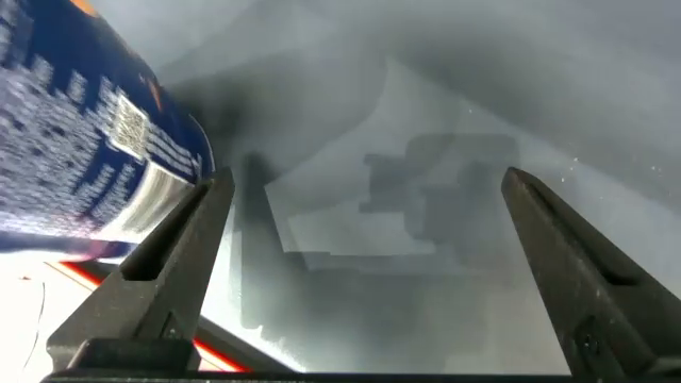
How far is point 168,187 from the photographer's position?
105 mm

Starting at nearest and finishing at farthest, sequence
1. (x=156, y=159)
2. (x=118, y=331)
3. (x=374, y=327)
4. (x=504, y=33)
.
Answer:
(x=118, y=331) < (x=156, y=159) < (x=374, y=327) < (x=504, y=33)

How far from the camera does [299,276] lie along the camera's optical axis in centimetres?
13.8

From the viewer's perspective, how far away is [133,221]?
0.101 meters

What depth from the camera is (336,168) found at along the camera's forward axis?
15.0 centimetres

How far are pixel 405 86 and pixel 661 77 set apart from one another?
0.426ft

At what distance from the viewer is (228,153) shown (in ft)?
0.482

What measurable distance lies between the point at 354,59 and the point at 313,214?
0.076m

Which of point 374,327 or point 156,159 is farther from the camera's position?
point 374,327

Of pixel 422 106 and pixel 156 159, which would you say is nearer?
pixel 156 159

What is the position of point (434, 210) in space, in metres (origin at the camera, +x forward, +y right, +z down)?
(0.149, 0.040, 0.007)

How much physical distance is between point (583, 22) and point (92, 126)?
218 millimetres

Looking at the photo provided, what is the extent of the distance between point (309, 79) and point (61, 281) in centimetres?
12.7

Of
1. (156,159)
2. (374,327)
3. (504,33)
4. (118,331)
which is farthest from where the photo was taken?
(504,33)

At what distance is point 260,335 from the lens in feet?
0.435

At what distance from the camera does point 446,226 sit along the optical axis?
0.148 meters

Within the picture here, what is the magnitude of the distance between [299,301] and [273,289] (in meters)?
0.011

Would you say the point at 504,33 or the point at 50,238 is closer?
the point at 50,238

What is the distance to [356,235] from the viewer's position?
0.470ft

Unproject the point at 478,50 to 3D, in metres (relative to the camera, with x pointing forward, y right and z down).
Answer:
(0.169, 0.067, -0.070)

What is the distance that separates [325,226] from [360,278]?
2.5 centimetres

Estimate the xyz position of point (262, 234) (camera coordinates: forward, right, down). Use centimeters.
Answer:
(14.0, -3.1, 1.6)

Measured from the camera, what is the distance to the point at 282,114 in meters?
0.153
